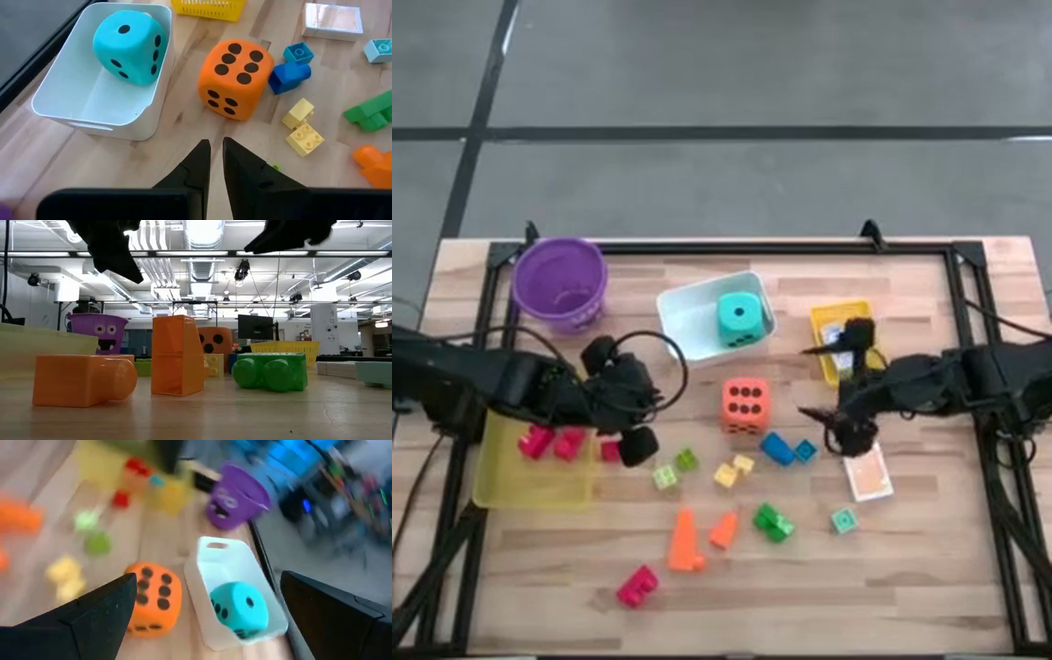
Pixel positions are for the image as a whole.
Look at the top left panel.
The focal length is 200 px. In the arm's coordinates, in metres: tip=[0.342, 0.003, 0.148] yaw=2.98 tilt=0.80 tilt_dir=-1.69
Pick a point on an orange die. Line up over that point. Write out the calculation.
Orange die: at (236, 80)
Going straight down, the gripper lands at: (212, 182)
Offset right in the picture ≈ 0.029 m
Offset up in the picture ≈ 0.100 m
Picture right, in the arm's axes = (cos(yaw), sin(yaw)) = (cos(2.98), sin(2.98)) = (-0.987, 0.161)
Picture up, in the arm's axes = (-sin(yaw), cos(yaw)) = (-0.161, -0.987)
Move = offset right * picture right + offset up * picture up = 0.029 * (-0.987, 0.161) + 0.100 * (-0.161, -0.987) = (-0.045, -0.094) m
New position = tip + move = (0.342, 0.003) + (-0.045, -0.094) = (0.297, -0.091) m
Length of the move = sqrt((-0.045)^2 + (-0.094)^2) = 0.104 m
Already lined up (within 0.02 m)? 0.104 >= 0.02, so no
